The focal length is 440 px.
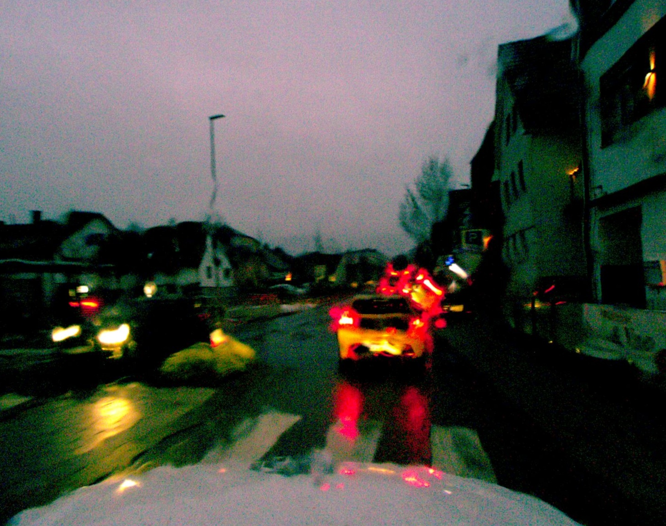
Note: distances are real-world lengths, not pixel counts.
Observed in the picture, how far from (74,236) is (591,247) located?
32.1 meters

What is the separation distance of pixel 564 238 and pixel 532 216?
1365 mm

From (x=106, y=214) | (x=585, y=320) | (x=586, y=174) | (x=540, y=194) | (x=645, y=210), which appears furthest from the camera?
(x=106, y=214)

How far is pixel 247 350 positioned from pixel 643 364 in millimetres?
5816

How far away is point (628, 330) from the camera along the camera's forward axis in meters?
6.47

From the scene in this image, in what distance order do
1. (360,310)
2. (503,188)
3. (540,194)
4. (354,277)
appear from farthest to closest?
(354,277) > (503,188) > (540,194) > (360,310)

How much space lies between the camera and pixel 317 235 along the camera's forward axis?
141 feet

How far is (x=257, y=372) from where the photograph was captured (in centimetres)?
763

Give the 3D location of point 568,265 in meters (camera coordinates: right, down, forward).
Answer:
(8.37, 0.15, 17.43)

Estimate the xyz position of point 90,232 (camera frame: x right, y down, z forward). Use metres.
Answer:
(-19.14, -2.38, 32.83)

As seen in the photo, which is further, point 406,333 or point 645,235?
point 645,235

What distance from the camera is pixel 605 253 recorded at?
12.2 m

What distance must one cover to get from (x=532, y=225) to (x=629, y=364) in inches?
491

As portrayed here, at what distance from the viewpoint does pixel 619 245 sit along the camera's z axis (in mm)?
12196

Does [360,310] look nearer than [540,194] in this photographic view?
Yes

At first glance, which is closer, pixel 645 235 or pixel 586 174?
pixel 645 235

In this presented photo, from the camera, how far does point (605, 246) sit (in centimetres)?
1223

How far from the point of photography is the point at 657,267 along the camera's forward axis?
32.4ft

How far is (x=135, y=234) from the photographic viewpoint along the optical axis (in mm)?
52015

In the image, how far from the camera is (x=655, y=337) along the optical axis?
5.86 m

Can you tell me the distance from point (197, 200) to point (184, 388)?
12.0ft

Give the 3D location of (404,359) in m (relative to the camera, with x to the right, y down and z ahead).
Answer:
(1.24, 1.77, 8.33)

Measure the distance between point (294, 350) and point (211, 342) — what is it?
10.3 ft
